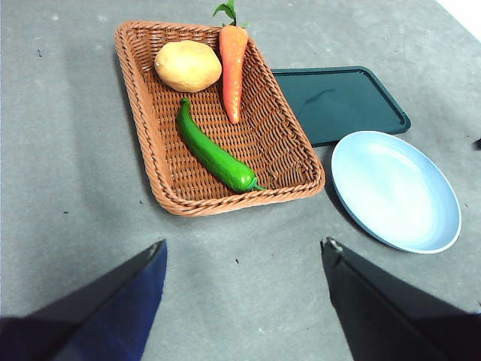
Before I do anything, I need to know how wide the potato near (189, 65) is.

Roughly 8.5 centimetres

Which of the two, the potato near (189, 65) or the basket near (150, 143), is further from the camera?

The potato

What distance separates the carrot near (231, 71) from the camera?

Roughly 45.7 centimetres

